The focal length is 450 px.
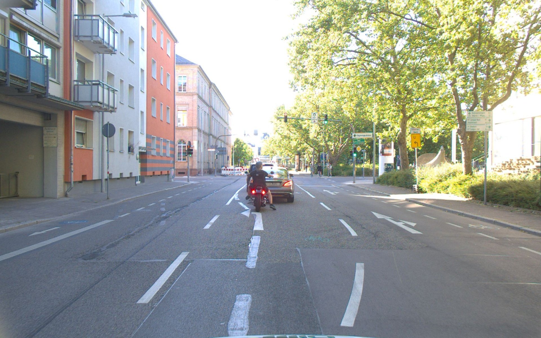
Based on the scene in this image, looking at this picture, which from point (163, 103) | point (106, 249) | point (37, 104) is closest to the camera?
point (106, 249)

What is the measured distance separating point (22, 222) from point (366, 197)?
15849 mm

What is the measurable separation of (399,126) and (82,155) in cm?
2057

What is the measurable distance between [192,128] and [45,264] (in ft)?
171

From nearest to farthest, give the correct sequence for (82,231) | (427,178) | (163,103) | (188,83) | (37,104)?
1. (82,231)
2. (37,104)
3. (427,178)
4. (163,103)
5. (188,83)

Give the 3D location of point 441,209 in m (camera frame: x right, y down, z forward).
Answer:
(6.46, 1.58, 17.62)

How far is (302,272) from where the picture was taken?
668cm

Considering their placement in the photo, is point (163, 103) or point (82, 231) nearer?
point (82, 231)

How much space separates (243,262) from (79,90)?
51.9ft

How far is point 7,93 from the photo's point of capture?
1447cm

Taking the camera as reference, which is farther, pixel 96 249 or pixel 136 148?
pixel 136 148

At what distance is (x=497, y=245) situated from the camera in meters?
9.39

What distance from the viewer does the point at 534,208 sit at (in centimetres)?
1508

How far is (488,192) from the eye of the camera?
18216mm

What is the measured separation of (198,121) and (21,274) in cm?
5515

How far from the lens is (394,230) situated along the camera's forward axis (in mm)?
11208

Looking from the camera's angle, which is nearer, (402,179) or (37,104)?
(37,104)

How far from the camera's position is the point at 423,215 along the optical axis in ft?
48.7

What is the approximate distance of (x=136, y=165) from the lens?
29.5 m

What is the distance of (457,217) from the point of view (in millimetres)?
14650

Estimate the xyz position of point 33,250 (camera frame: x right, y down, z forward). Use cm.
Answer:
(-457, 152, 860)

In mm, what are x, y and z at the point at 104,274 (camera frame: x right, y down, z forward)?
(-2457, 1497, 6582)

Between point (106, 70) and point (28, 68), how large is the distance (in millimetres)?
10464
